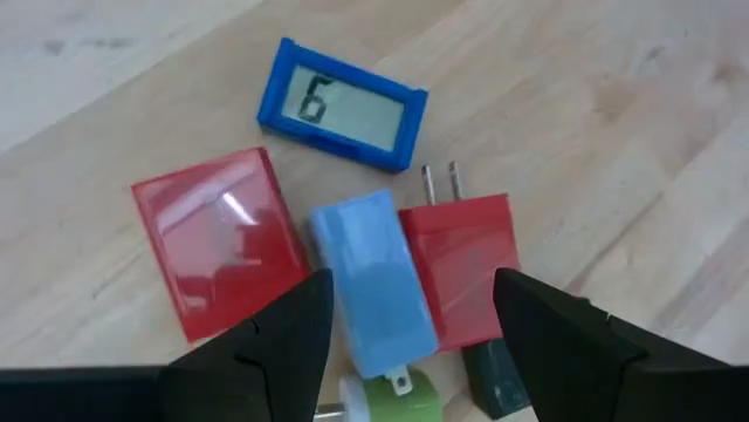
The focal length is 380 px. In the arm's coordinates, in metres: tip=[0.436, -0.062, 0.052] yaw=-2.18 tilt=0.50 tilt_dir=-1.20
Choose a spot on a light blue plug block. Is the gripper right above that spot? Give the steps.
Light blue plug block: at (380, 300)
Spot straight below the gripper: (402, 278)
Error right in the image ≈ -0.007 m
Error up in the image ≈ -0.006 m
Image right, in the arm's axes = (cos(yaw), sin(yaw)) = (cos(-2.18), sin(-2.18)) = (-0.572, -0.820)
Image up, in the arm's axes = (-sin(yaw), cos(yaw)) = (0.820, -0.572)
Move = error right × image right + error up × image up = -0.007 × (-0.572, -0.820) + (-0.006) × (0.820, -0.572) = (-0.001, 0.009) m
Goal = tip + move = (0.436, -0.062) + (-0.001, 0.009) = (0.435, -0.053) m
Length of the move = √((-0.001)² + 0.009²) = 0.009 m
Lined up (within 0.02 m)? 0.009 < 0.02, so yes
